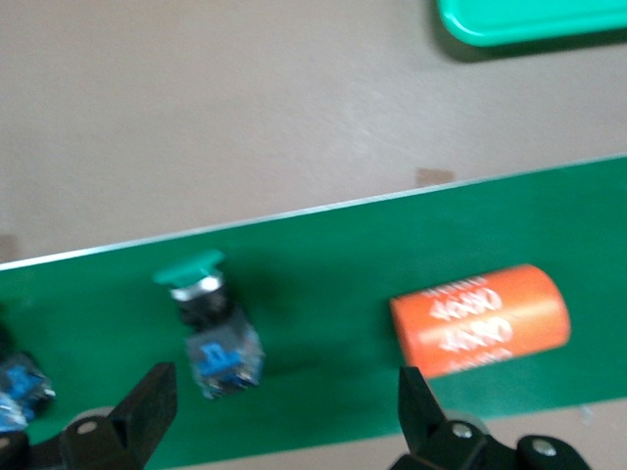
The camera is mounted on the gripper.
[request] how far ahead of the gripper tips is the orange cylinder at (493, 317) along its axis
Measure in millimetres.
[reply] Something like 37 millimetres.
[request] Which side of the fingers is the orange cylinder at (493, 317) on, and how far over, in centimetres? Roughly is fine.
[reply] Probably 11 centimetres to the right.
